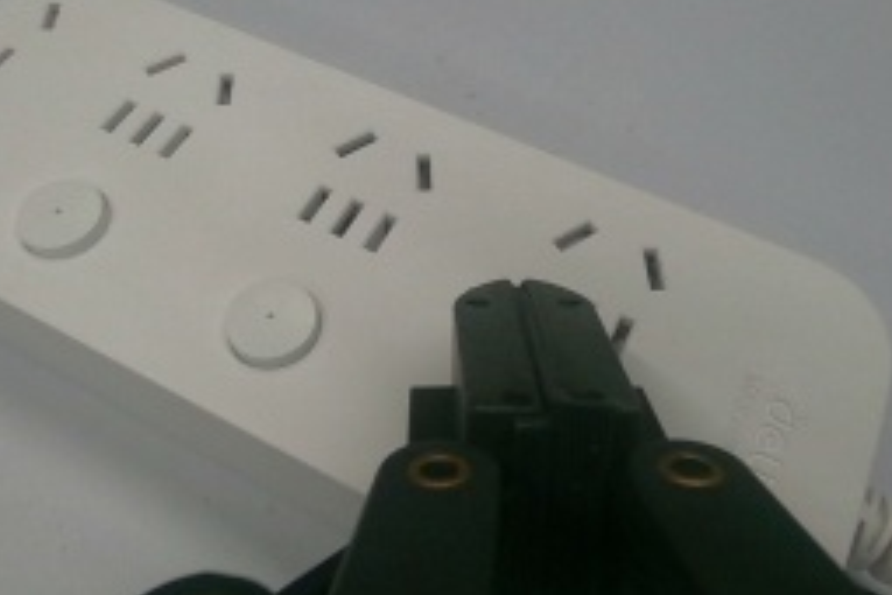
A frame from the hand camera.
(1) In the real world, how wide is the round button at column 64, row 208?
Solution: 1.5 cm
